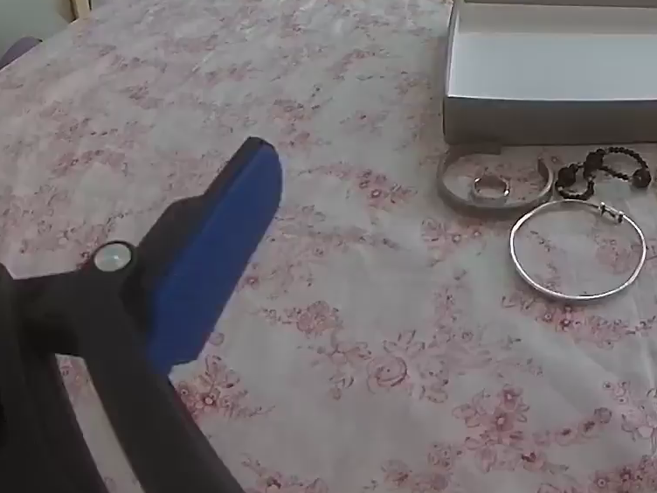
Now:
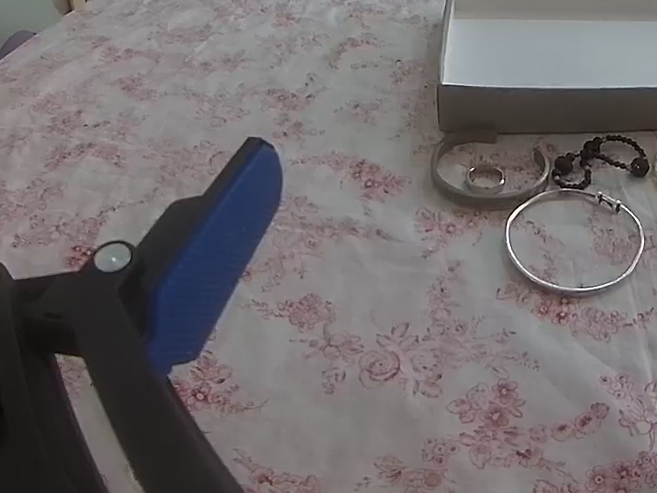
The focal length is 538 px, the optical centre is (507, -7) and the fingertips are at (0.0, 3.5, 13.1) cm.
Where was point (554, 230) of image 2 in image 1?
[557, 240]
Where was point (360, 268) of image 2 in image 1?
[366, 276]
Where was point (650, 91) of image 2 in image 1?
[652, 103]
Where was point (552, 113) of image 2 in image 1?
[556, 125]
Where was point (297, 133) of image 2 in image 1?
[304, 143]
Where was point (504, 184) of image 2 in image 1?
[508, 194]
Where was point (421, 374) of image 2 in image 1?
[427, 380]
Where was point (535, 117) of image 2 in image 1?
[538, 129]
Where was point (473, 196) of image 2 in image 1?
[478, 206]
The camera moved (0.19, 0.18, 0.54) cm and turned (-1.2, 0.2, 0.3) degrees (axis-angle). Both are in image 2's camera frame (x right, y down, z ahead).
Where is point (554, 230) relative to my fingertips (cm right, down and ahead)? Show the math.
Same point in image 1: (557, 240)
Lens distortion: too large to triangulate
Depth by eye ≈ 25.3 cm
Right of the camera ≈ 2.4 cm
Down from the camera ≈ 12.0 cm
Offset = (right, down, depth) - fingertips = (2.4, 12.0, 25.3) - (0.0, 3.5, 13.1) = (2.4, 8.5, 12.2) cm
Between the fingers? no
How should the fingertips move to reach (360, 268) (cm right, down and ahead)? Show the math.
Same point in image 1: (366, 276)
Lens distortion: too large to triangulate
Depth by eye ≈ 22.1 cm
Right of the camera ≈ -6.9 cm
Down from the camera ≈ 12.9 cm
Offset = (right, down, depth) - fingertips = (-6.9, 12.9, 22.1) - (0.0, 3.5, 13.1) = (-6.9, 9.4, 9.0) cm
Between the fingers? no
